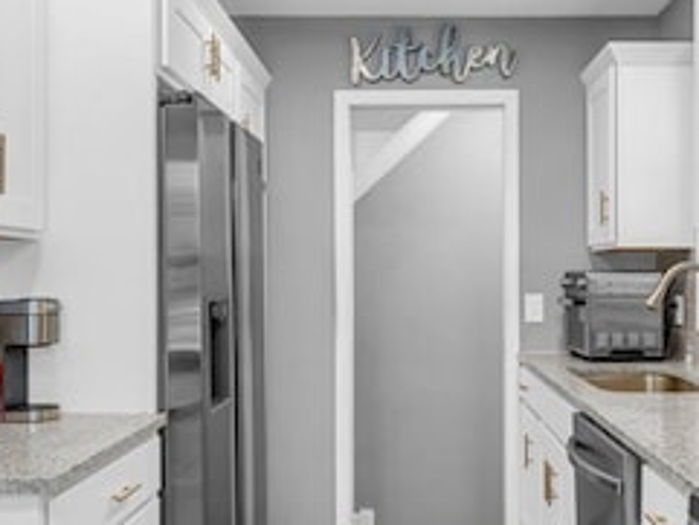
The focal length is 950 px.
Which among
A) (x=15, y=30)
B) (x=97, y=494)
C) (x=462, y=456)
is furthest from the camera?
(x=462, y=456)

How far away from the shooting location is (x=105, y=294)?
2672 millimetres

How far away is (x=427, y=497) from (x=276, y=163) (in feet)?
5.82

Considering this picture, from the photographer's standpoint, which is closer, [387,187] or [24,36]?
[24,36]

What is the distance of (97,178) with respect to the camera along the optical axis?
268 centimetres

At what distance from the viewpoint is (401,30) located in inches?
173

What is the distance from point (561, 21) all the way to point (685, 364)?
5.61ft

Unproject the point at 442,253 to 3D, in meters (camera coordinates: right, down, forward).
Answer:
(0.47, -0.04, 4.73)

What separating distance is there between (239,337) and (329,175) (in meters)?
1.40

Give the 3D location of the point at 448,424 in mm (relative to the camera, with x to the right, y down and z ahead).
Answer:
(496, 804, 4656)

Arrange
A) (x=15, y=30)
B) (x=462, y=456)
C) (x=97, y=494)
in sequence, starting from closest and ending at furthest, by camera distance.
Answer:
(x=97, y=494) < (x=15, y=30) < (x=462, y=456)

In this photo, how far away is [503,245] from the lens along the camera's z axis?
4.59 meters

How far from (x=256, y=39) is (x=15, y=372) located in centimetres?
232

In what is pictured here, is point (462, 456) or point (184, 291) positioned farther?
point (462, 456)

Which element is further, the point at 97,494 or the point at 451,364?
the point at 451,364

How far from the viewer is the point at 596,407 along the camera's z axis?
247 cm

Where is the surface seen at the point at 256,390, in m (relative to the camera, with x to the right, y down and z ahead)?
(-0.33, 0.47, 3.54)

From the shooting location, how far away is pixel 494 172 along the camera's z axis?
4.76m

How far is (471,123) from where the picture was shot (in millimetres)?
4738

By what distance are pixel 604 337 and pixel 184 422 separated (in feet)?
6.04

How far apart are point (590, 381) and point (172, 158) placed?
1.62m

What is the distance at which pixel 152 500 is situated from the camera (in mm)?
2508

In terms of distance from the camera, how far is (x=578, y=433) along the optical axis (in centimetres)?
248
